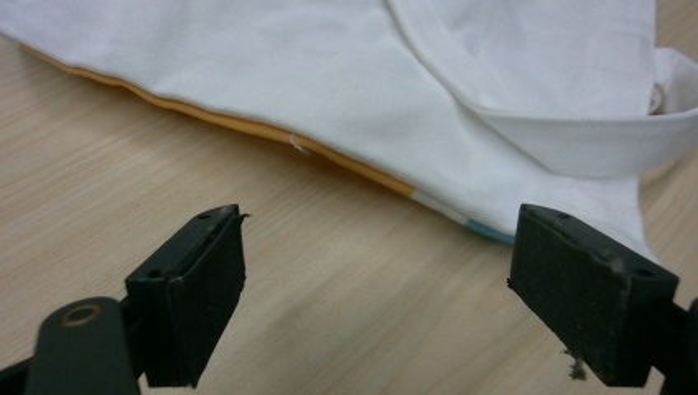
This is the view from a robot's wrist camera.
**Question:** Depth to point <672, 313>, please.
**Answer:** I'd say 2.4 inches.

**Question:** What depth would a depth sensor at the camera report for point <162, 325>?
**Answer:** Looks like 2.6 inches.

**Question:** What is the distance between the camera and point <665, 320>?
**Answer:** Depth: 2.4 inches.

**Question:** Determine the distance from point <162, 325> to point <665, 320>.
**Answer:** That's roughly 3.5 inches.

